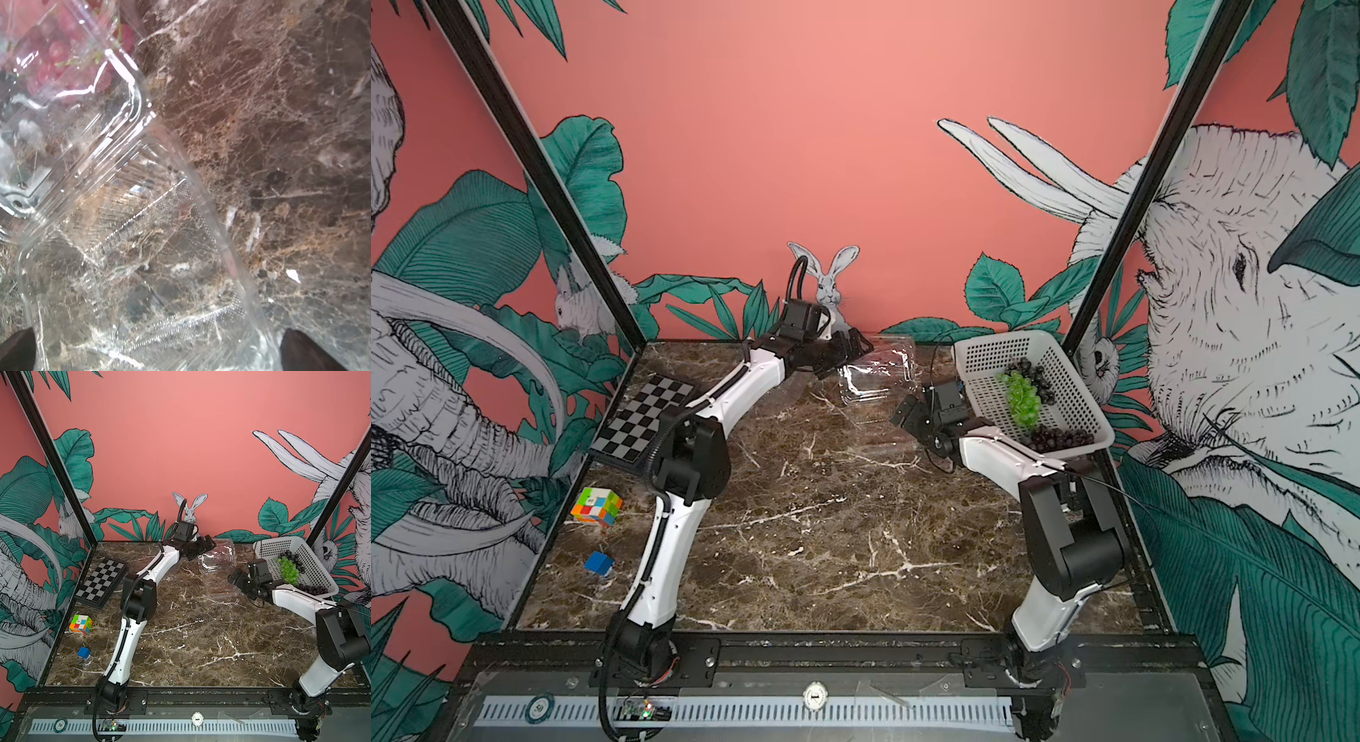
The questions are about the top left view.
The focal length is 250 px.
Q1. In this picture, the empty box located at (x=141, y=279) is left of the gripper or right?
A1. left

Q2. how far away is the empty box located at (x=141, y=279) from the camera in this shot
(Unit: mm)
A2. approx. 208 mm

